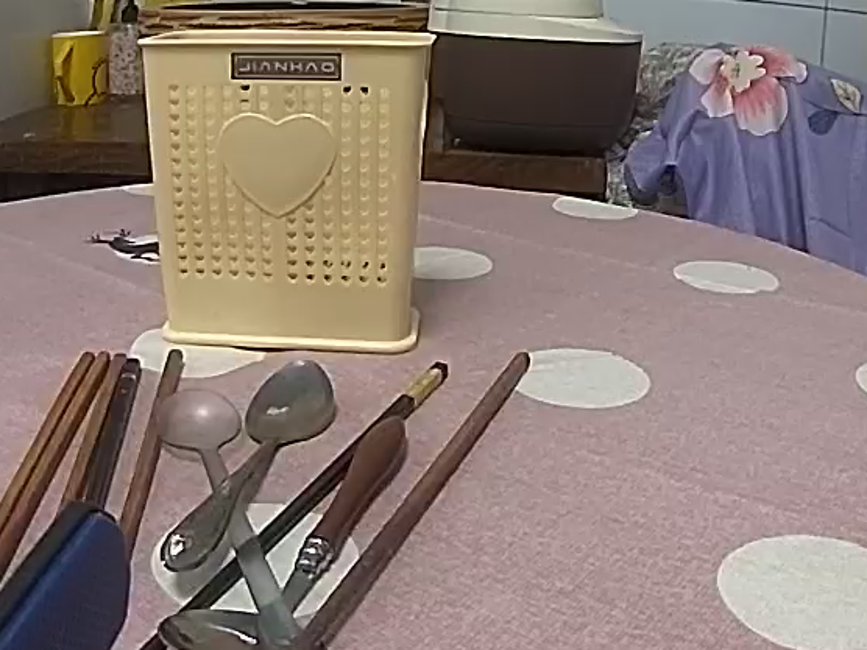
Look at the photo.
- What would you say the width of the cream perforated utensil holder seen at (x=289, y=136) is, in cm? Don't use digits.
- thirteen centimetres
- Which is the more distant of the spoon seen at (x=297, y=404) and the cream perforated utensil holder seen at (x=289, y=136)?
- the cream perforated utensil holder
